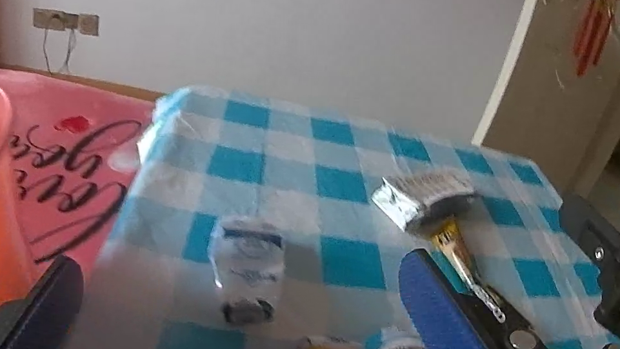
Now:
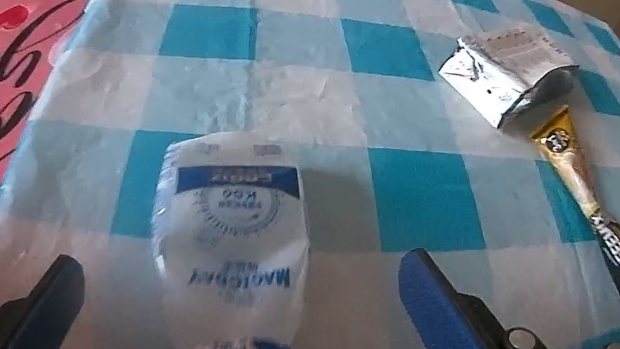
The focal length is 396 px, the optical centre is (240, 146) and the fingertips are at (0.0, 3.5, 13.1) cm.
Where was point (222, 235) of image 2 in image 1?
[244, 258]
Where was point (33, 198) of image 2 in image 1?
[138, 235]
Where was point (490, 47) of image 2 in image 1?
[406, 183]
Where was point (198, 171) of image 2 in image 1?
[233, 231]
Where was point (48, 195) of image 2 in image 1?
[146, 235]
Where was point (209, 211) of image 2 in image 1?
[238, 247]
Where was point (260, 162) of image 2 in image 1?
[264, 231]
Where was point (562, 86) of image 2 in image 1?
[459, 206]
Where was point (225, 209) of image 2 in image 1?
[246, 247]
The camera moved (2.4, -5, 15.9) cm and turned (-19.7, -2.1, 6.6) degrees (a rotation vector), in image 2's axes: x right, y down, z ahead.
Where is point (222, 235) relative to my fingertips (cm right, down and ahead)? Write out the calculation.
Match in image 1: (244, 258)
Lens distortion: small
With the camera's turn undone = (244, 258) rotated by (19.7, 2.1, -6.6) degrees = (263, 117)
Disparity in y = 117 - 235 = -118 px
Pixels from centre = 117 - 146 = -29 px
Depth = (focal length * move down - pixels from centre * move ahead) / disparity = (396 * (-5) - (-29) * 15.9) / (-118) = (-1980 - (-461.1)) / (-118) = -1518.9 / (-118) = 12.9 cm
Right of the camera = (x - centre x) * depth / focal length = (222 - 240) * 12.9 / 396 = -0.6 cm
Down from the camera = (y - centre y) * depth / focal length = (235 - 146) * 12.9 / 396 = 2.9 cm
From the fingertips = (right, down, depth) - fingertips = (-0.6, 2.9, 12.9) - (0.0, 3.5, 13.1) = (-0.6, -0.6, -0.2) cm
If I closed now, would that point be between the fingertips? yes
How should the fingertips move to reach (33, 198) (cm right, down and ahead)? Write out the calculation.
Match in image 1: (138, 235)
Lens distortion: too large to triangulate
Depth ≈ 16.0 cm
Right of the camera ≈ -9.3 cm
Down from the camera ≈ 2.3 cm
From the fingertips = (right, down, depth) - fingertips = (-9.3, 2.3, 16.0) - (0.0, 3.5, 13.1) = (-9.3, -1.2, 2.9) cm
If I closed now, would that point be between the fingertips? no
